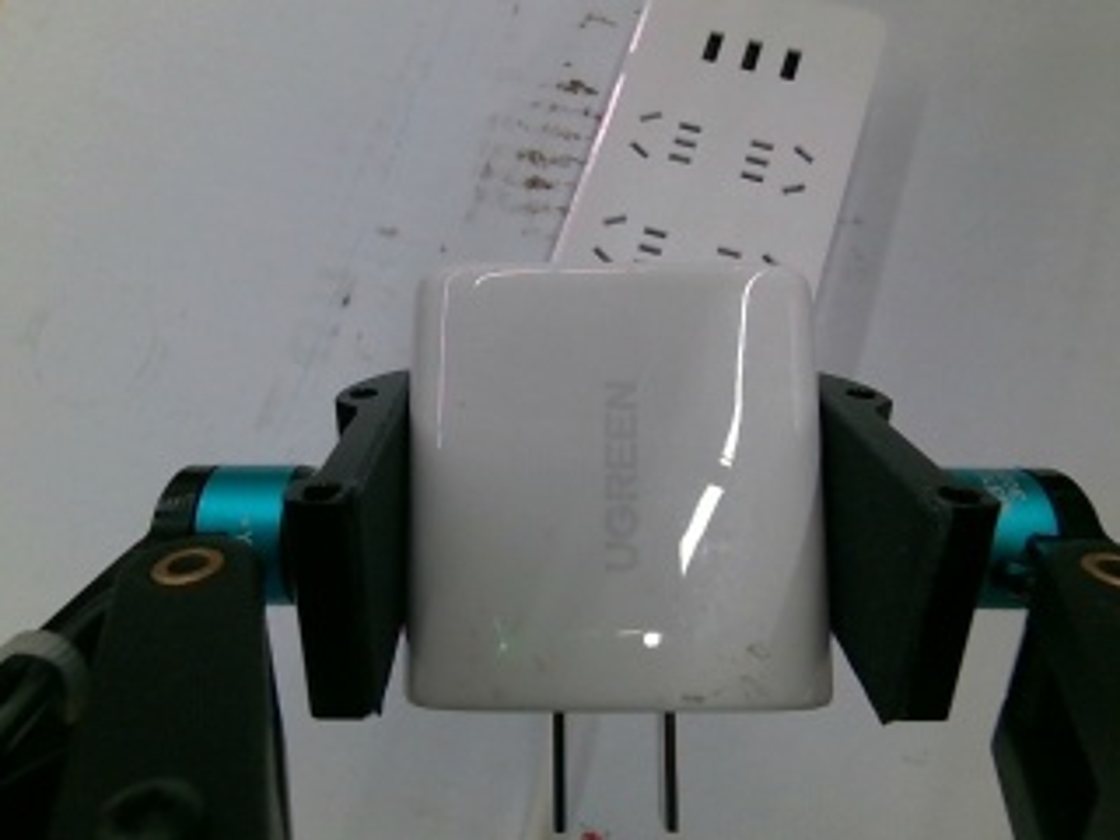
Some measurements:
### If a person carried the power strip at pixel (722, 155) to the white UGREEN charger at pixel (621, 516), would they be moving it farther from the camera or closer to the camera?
closer

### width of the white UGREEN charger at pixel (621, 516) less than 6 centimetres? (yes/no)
yes

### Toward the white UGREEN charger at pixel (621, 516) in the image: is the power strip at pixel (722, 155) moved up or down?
down

